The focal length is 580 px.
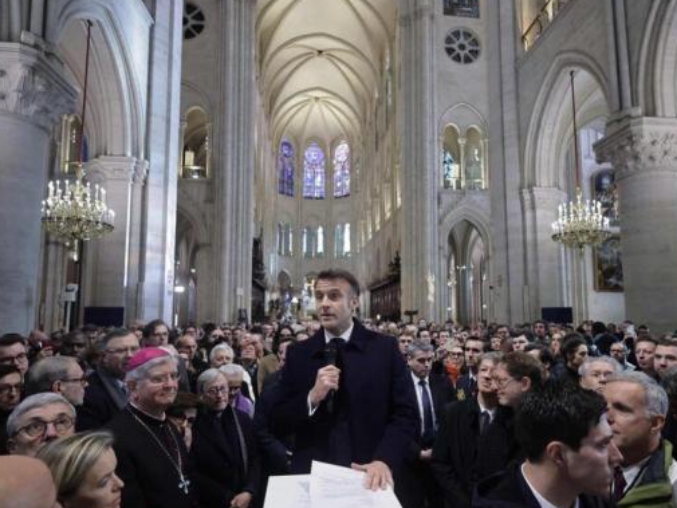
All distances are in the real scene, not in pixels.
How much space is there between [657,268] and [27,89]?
380 inches

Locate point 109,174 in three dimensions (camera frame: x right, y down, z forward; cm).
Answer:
(-474, -164, 1196)

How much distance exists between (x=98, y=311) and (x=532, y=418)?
10356 millimetres

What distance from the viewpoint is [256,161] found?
33423mm

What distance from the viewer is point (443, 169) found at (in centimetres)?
2615

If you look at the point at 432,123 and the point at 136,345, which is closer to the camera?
the point at 136,345

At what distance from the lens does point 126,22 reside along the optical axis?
11.5 meters

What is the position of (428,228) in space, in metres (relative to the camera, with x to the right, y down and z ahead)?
(3.79, -1.08, 24.23)

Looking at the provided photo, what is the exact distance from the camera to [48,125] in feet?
25.1

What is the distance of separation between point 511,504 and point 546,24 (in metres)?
15.1

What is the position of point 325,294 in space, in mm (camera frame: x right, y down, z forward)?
(-58, 174, 2518)

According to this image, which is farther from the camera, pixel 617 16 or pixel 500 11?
pixel 500 11

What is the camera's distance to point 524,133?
1480cm

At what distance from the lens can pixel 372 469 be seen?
186 cm

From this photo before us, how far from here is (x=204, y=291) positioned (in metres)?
23.4

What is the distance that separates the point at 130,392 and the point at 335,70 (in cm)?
4267

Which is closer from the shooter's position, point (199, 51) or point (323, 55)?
point (199, 51)

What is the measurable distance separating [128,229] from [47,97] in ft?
16.2

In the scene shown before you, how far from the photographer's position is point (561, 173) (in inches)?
590

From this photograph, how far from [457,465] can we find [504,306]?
1260 cm

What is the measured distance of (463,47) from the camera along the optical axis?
26.4 meters

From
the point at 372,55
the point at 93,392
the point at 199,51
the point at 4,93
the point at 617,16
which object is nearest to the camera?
the point at 93,392

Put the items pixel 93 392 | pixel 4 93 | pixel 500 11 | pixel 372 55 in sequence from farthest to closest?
1. pixel 372 55
2. pixel 500 11
3. pixel 4 93
4. pixel 93 392
